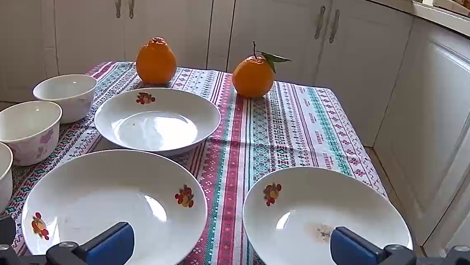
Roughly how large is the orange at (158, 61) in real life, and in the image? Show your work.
Physical span ≈ 8.0 cm
Endpoints: (138, 75), (172, 52)
Apparent span = sqrt((172 - 138)^2 + (75 - 52)^2) = 41 px
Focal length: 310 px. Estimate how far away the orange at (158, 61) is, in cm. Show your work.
Depth = focal length * physical span / apparent span = 310 * 8.0 / 41 = 60.5 cm
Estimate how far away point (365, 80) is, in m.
1.237
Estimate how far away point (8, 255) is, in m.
0.068
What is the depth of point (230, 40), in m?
1.199
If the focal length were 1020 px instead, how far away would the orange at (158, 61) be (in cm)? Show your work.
Depth = focal length * physical span / apparent span = 1020 * 8.0 / 41 = 199.0 cm
